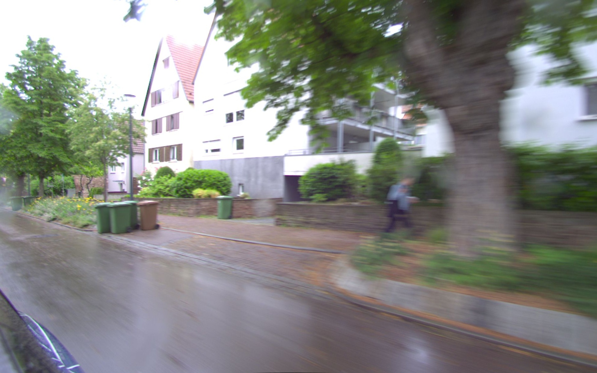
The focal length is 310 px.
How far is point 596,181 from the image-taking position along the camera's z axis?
5808 millimetres

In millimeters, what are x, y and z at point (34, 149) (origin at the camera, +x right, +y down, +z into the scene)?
(-18200, -2491, 21774)

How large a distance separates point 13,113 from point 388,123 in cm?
2831

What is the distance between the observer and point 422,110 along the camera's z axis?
557 centimetres

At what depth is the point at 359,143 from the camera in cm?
1994

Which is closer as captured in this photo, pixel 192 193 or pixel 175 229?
pixel 175 229

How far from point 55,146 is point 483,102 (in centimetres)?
2762

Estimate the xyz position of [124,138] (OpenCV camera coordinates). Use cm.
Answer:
(-769, -208, 1407)

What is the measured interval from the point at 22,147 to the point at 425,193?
26.8m

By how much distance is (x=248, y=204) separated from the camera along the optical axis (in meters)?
15.3

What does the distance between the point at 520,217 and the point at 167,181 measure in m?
20.4

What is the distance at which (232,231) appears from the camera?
10892 millimetres

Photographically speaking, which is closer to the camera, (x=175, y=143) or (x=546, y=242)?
(x=546, y=242)

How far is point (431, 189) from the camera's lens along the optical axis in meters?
8.21

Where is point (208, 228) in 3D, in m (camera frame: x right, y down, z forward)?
(-3.22, 1.58, 11.67)

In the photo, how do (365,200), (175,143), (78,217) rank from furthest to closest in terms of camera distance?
1. (175,143)
2. (78,217)
3. (365,200)

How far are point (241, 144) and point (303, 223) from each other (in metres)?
12.1

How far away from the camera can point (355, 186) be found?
1109cm

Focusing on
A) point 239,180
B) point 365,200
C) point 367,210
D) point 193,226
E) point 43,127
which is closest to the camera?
point 367,210

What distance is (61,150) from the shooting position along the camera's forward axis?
2317cm

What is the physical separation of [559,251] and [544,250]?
29 centimetres

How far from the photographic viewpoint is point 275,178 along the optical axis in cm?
1748

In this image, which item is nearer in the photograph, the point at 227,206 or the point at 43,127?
the point at 227,206
